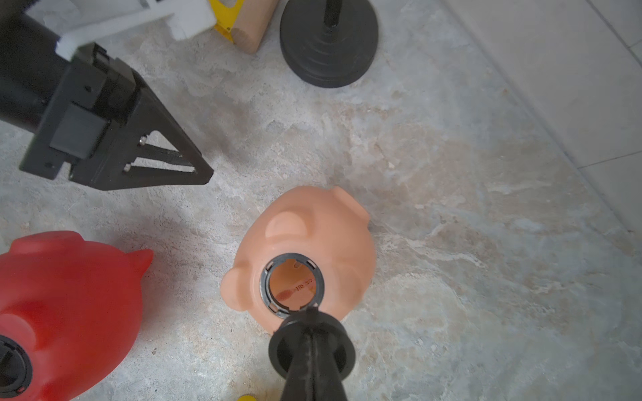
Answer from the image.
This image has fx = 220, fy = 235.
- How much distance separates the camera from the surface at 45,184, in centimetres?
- 25.0 centimetres.
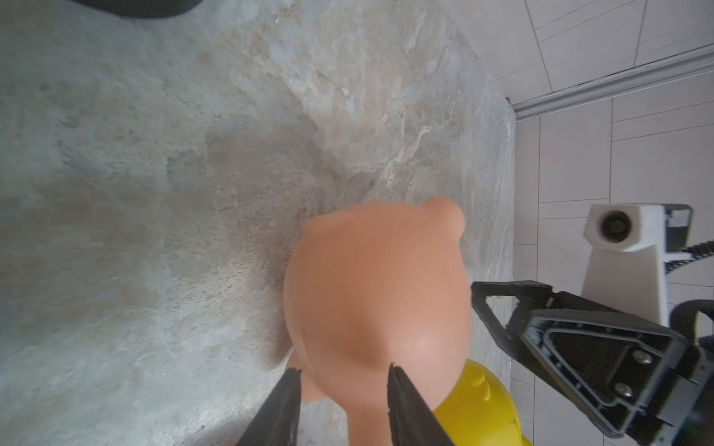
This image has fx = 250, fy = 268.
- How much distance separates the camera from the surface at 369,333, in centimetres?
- 9.6 centimetres.
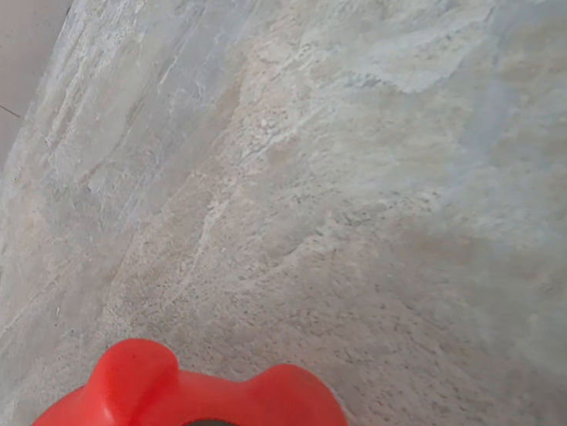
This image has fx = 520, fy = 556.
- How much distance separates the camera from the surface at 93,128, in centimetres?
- 34.6 centimetres.
